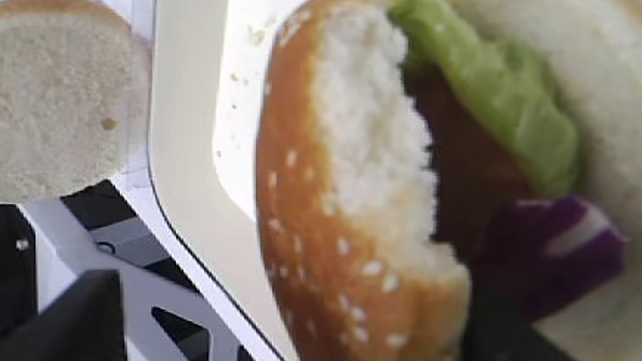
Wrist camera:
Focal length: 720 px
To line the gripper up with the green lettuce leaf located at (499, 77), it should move 0.040 metres to the right and 0.035 metres up.
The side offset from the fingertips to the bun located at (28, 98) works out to 0.096 metres to the left.
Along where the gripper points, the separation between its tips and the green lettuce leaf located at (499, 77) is 0.025 metres.
